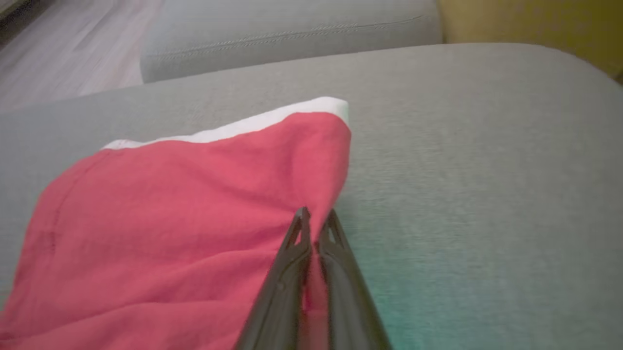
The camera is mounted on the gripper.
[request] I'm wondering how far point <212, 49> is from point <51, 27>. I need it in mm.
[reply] 2317
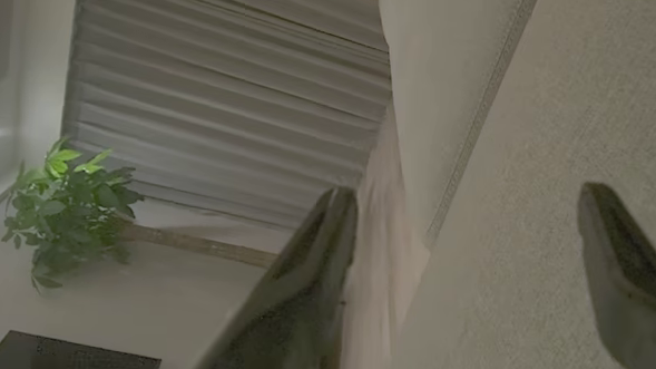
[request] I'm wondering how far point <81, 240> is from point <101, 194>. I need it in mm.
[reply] 271
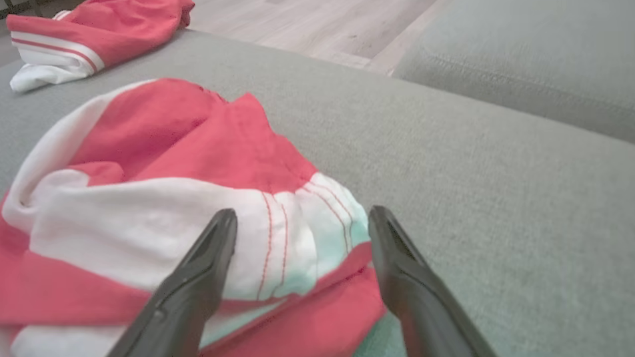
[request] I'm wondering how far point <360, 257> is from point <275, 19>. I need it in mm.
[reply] 1519
